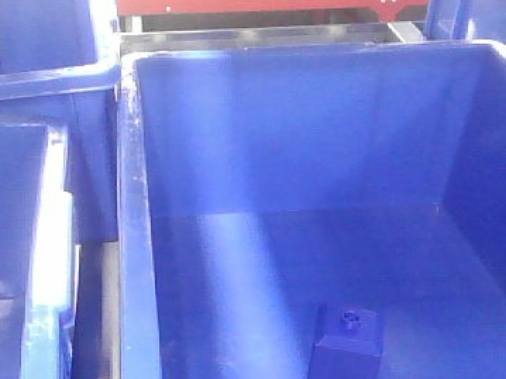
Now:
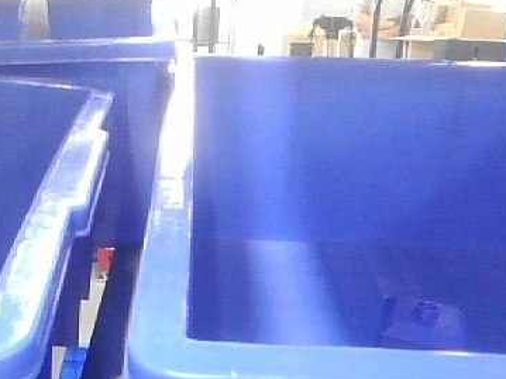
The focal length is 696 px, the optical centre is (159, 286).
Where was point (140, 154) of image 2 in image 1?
[96, 166]
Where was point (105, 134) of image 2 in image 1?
[69, 199]
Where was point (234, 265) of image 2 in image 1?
[189, 246]
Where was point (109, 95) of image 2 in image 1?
[64, 132]
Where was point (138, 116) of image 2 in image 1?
[91, 135]
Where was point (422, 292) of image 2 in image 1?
[354, 260]
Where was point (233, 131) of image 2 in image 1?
[178, 123]
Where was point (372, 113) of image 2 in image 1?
[304, 97]
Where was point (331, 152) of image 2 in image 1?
[270, 135]
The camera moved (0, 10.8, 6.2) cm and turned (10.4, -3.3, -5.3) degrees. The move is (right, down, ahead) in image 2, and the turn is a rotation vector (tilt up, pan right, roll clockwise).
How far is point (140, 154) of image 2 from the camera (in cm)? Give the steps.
Match in image 1: (96, 166)
Lens distortion: small
Corrected for the turn = (96, 166) rotated by (-10.4, 3.3, 5.3) degrees = (142, 290)
Disparity in y = 290 - 154 = 136 px
Pixels from centre = 290 - 286 = 4 px
Depth = (focal length · move down - pixels from centre · move ahead) / disparity = (696 · 10.8 - 4 · 6.2) / 136 = (7516.8 - 24.8) / 136 = 7492 / 136 = 55.1 cm
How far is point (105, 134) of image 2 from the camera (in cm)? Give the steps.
Match in image 1: (69, 199)
Lens distortion: small
Corrected for the turn = (69, 199) rotated by (-10.4, 3.3, 5.3) degrees = (113, 320)
Disparity in y = 320 - 134 = 186 px
Pixels from centre = 320 - 286 = 34 px
Depth = (focal length · move down - pixels from centre · move ahead) / disparity = (696 · 10.8 - 34 · 6.2) / 186 = (7516.8 - 210.8) / 186 = 7306 / 186 = 39.3 cm
